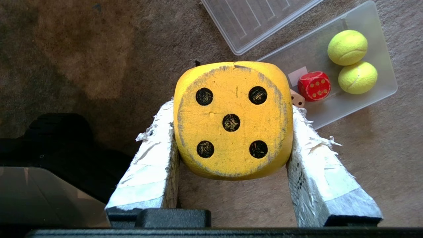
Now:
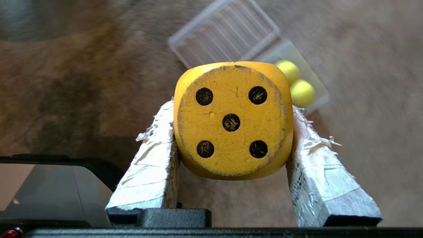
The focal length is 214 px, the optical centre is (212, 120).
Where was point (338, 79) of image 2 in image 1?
[411, 60]
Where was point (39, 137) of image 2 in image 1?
[19, 90]
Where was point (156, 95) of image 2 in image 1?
[167, 52]
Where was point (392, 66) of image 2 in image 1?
out of view
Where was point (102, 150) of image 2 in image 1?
[100, 114]
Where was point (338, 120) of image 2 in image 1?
[389, 112]
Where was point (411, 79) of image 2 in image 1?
out of view
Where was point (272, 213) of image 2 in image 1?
[283, 196]
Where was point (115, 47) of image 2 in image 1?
out of view
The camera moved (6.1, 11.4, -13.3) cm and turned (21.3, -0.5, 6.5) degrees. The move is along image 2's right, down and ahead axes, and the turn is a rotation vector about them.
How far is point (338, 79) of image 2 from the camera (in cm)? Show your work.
Match in image 1: (411, 60)
Lens distortion: small
With the camera's turn undone = (411, 60) rotated by (-21.3, 0.5, -6.5) degrees = (401, 120)
Disparity in x = 401 - 338 = 63 px
Pixels from centre = 401 - 212 = 189 px
Depth = (focal length * move right - pixels from centre * move ahead) / disparity = (214 * 6.1 - 189 * (-13.3)) / 63 = (1305.4 - (-2513.7)) / 63 = 3819.1 / 63 = 60.6 cm
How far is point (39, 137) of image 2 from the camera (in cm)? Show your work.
Match in image 1: (19, 90)
Lens distortion: small
With the camera's turn undone = (19, 90) rotated by (-21.3, 0.5, -6.5) degrees = (18, 193)
Disparity in y = 193 - 137 = 56 px
Pixels from centre = 193 - 120 = 73 px
Depth = (focal length * move down - pixels from centre * move ahead) / disparity = (214 * 11.4 - 73 * (-13.3)) / 56 = (2439.6 - (-970.9)) / 56 = 3410.5 / 56 = 60.9 cm
